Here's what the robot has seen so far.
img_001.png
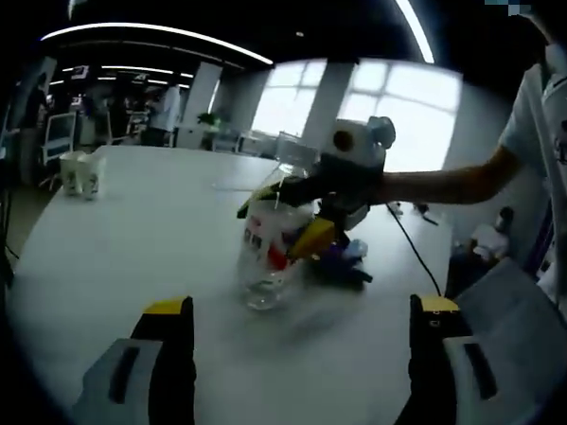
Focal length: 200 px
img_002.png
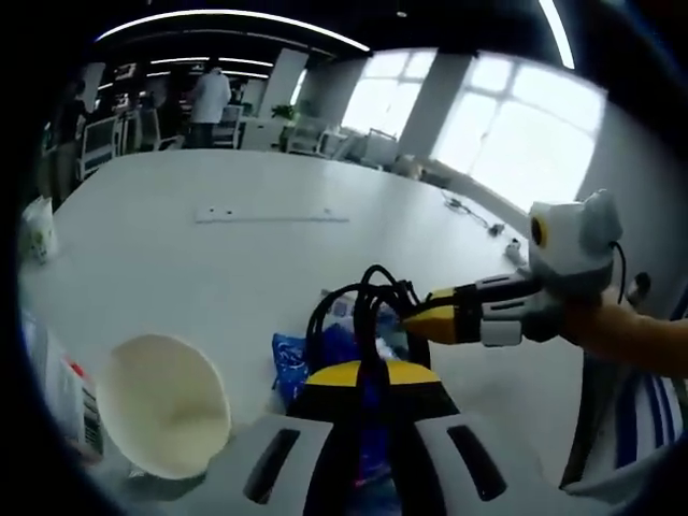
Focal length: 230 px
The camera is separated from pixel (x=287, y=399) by 132 mm.
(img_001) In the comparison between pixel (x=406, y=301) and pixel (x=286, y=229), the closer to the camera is pixel (x=286, y=229).
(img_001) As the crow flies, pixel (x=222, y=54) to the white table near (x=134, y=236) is 5355 mm.
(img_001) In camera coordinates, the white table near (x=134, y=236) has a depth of 241 mm.
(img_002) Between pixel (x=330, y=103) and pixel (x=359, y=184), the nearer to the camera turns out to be pixel (x=359, y=184).
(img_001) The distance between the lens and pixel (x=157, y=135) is 2124 mm.
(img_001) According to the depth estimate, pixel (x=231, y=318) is 184 mm from the camera.
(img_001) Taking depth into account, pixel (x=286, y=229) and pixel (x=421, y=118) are 2785 mm apart.
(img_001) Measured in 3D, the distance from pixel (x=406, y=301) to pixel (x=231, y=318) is 286 mm.
